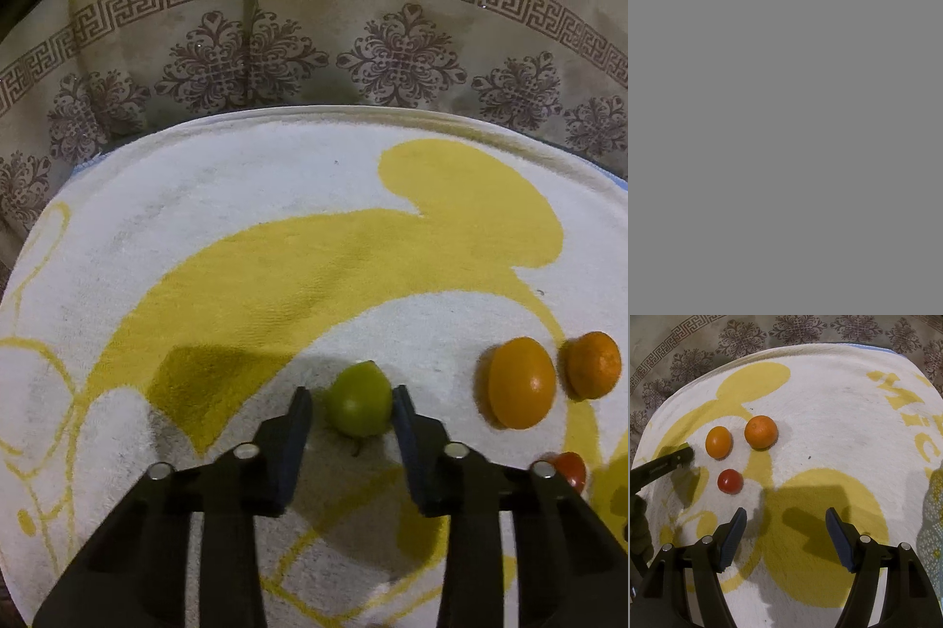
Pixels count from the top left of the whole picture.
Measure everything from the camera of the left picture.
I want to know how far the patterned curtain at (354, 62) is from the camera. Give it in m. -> Approx. 0.213 m
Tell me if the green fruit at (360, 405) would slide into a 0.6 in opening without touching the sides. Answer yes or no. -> No
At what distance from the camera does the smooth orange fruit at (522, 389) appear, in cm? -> Approx. 11.0 cm
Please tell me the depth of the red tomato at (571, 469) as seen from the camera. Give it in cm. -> Approx. 10.0 cm
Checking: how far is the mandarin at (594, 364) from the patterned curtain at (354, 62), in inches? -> Approx. 12.5 in
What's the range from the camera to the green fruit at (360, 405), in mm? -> Approx. 110 mm
